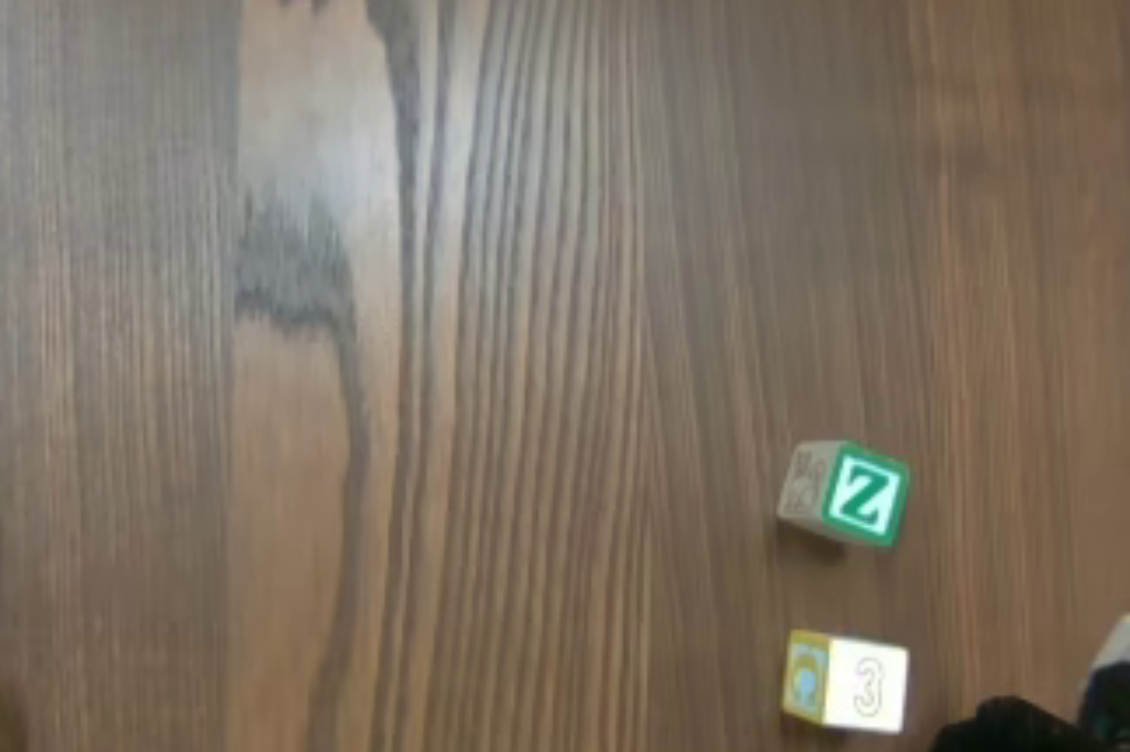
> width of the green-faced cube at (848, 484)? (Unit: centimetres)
Just about 4.0 centimetres.
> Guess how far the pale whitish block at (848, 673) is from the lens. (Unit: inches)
That's 15.4 inches.
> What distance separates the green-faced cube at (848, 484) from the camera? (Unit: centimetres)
It's roughly 39.9 centimetres from the lens.
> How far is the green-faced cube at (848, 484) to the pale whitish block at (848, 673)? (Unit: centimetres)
Straight line: 6.5 centimetres.
